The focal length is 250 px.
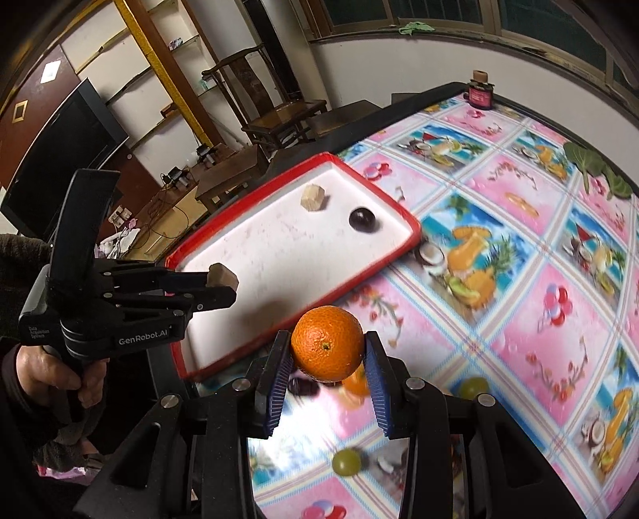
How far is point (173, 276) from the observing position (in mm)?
185

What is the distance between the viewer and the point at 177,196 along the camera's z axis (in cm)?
146.3

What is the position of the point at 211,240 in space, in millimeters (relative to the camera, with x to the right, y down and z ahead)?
(-174, -51, 343)

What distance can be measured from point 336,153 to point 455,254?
0.881 ft

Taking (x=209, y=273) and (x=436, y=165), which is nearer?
(x=209, y=273)

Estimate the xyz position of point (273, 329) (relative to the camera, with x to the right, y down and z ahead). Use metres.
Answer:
(-0.047, 0.050, 0.216)

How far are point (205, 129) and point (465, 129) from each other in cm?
189.3

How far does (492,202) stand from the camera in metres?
0.247

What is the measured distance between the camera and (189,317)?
0.151 metres

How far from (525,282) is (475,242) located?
7.1 cm

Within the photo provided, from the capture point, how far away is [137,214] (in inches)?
62.27

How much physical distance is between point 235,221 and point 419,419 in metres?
0.349

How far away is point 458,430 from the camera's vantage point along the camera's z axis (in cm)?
6.4

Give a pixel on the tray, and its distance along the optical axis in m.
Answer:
(383,259), 0.221 m

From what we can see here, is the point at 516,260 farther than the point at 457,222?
No

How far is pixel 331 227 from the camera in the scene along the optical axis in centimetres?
29.0

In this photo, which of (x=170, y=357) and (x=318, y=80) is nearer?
(x=170, y=357)

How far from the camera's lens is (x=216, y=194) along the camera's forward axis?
108.5 centimetres
